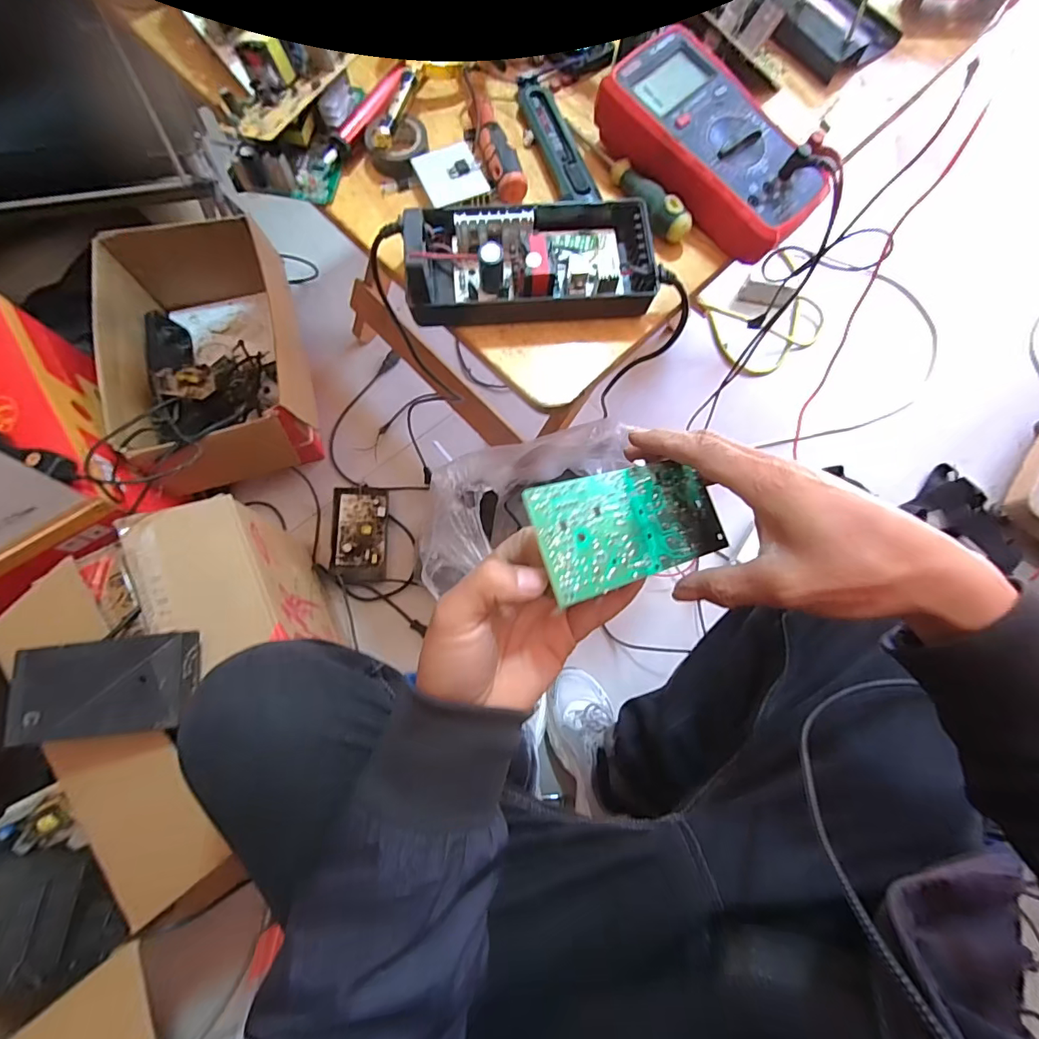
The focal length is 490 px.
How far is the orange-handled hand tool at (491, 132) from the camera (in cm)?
39.6
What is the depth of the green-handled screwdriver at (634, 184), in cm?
39.6
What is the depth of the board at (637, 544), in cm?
29.7
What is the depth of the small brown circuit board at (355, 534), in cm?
86.5
